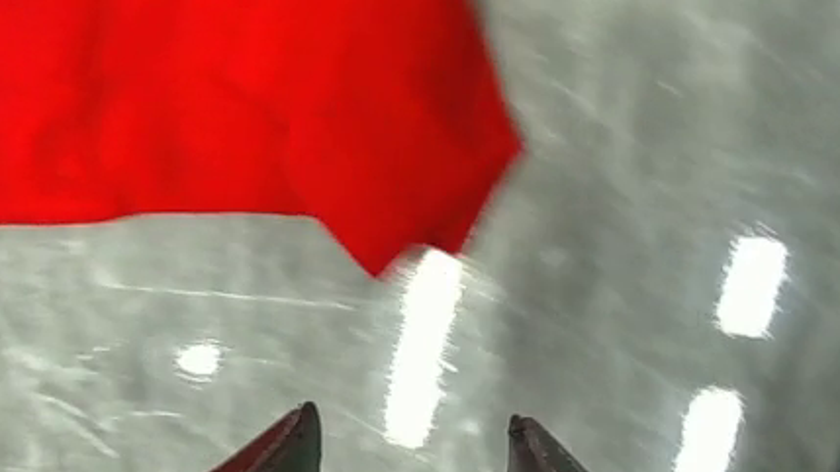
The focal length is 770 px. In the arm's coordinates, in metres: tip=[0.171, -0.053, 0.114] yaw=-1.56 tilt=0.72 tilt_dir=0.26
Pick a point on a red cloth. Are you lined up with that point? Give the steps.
Red cloth: pixel (61, 44)
Going straight down, the gripper lands at: (497, 334)
Error right in the picture ≈ -0.153 m
Error up in the picture ≈ 0.095 m
Picture right, in the arm's axes = (cos(yaw), sin(yaw)) = (cos(-1.56), sin(-1.56)) = (0.011, -1.000)
Picture up, in the arm's axes = (-sin(yaw), cos(yaw)) = (1.000, 0.011)
Move = error right × picture right + error up × picture up = -0.153 × (0.011, -1.000) + 0.095 × (1.000, 0.011) = (0.093, 0.154) m
Goal = tip + move = (0.171, -0.053) + (0.093, 0.154) = (0.264, 0.101) m
Length of the move = √(0.093² + 0.154²) = 0.180 m
Lined up (within 0.02 m)? 0.180 ≥ 0.02, so no
